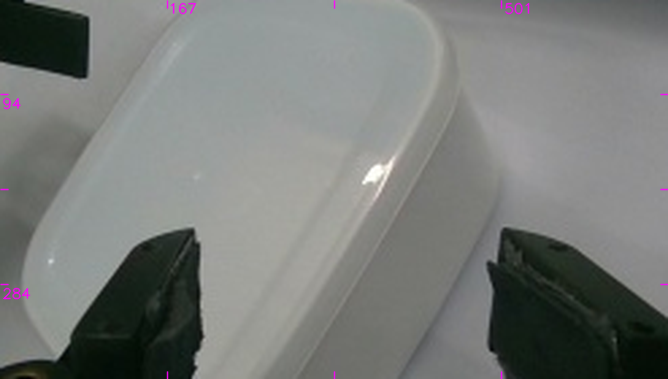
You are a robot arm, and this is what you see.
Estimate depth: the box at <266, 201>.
About 13.7 centimetres.

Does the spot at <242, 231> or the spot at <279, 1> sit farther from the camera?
The spot at <279, 1>.

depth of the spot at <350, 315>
About 16.1 centimetres.

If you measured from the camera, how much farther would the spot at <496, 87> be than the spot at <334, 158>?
About 6.8 centimetres.

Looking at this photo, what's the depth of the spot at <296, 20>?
About 16.1 centimetres.

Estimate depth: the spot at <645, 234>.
About 15.6 centimetres.

